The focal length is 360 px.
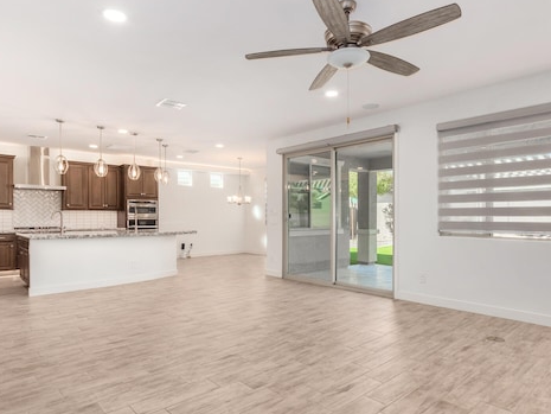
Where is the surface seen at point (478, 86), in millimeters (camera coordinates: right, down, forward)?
(2499, -1482, 4448)

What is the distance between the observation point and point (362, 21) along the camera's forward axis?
9.27 ft

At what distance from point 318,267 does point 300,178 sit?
1.80 meters

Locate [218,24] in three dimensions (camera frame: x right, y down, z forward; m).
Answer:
(-0.47, -1.50, 3.07)

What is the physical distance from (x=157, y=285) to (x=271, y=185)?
2969 mm

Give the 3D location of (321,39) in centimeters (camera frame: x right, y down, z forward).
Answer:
(42, -150, 331)

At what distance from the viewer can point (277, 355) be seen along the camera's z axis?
3204 mm

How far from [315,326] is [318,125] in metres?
3.69

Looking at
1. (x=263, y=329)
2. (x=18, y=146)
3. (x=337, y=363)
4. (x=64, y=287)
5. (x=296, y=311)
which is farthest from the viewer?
(x=18, y=146)

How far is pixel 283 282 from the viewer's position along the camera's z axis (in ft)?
22.4

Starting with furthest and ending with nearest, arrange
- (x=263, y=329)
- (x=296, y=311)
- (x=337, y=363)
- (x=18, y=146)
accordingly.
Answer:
(x=18, y=146), (x=296, y=311), (x=263, y=329), (x=337, y=363)

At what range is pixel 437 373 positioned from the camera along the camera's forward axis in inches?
110

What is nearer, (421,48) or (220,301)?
(421,48)

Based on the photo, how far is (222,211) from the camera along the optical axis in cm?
1195

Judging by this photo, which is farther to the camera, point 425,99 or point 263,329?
point 425,99

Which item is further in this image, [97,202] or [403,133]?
[97,202]

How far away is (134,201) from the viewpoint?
935 cm

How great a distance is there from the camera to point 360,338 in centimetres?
360

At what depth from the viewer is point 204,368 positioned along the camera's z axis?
9.68 feet

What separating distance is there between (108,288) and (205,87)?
12.8 feet

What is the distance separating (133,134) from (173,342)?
484 cm

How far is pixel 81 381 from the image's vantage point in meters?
2.74

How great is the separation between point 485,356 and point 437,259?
1.94m
